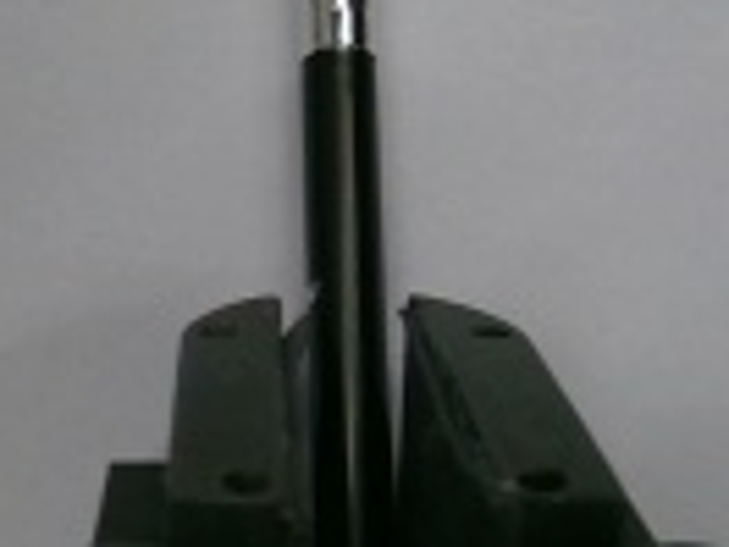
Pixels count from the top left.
From the viewpoint of this photo, pixel (x=637, y=52) is 12.8 cm away.
By my estimate, pixel (x=129, y=2) is 12.5 cm from the camera.
Of pixel (x=626, y=384) and pixel (x=240, y=527), the one nearer the lens is pixel (x=240, y=527).
In camera coordinates, pixel (x=345, y=190) has a depth of 11.4 cm.
Pixel (x=405, y=74) has a depth from the camera of 12.5 cm.
